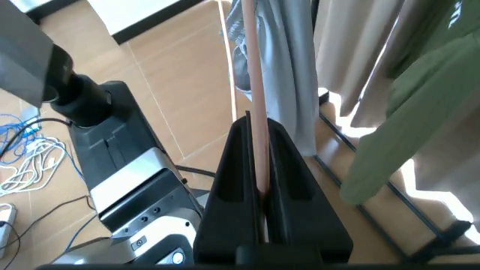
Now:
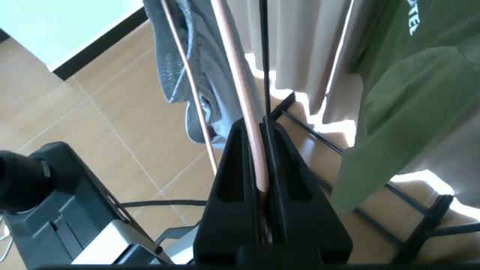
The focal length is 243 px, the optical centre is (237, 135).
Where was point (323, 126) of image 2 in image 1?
[351, 129]
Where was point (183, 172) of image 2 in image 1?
[208, 145]
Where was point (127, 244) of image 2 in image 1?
[162, 167]
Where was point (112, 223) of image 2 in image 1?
[152, 149]
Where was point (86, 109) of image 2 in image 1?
[133, 74]
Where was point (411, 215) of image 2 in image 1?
[422, 233]
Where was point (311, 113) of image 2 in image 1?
[341, 115]
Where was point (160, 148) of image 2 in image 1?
[191, 120]
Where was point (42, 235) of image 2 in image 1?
[96, 148]
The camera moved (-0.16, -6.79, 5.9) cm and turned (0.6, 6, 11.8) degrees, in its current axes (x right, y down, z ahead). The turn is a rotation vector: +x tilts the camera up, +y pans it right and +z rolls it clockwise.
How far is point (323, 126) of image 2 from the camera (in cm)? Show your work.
Same point in image 1: (351, 129)
Lens distortion: small
With the camera's turn undone = (351, 129) rotated by (-0.6, -6, -11.8) degrees = (318, 112)
Parallax in y = 112 - 126 = -14 px
Pixels from centre = 112 - 135 = -23 px
Depth = (focal length * move down - pixels from centre * move ahead) / parallax = (243 * (-6.79) - (-23) * 5.9) / (-14) = (-1649.97 - (-135.7)) / (-14) = -1514.27 / (-14) = 108.2 cm
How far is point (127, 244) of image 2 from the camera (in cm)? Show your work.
Same point in image 1: (162, 167)
Lens distortion: small
With the camera's turn undone = (162, 167) rotated by (-0.6, -6, -11.8) degrees = (142, 189)
Parallax in y = 189 - 244 = -55 px
Pixels from centre = 189 - 135 = 54 px
Depth = (focal length * move down - pixels from centre * move ahead) / parallax = (243 * (-6.79) - 54 * 5.9) / (-55) = (-1649.97 - 318.6) / (-55) = -1968.57 / (-55) = 35.8 cm
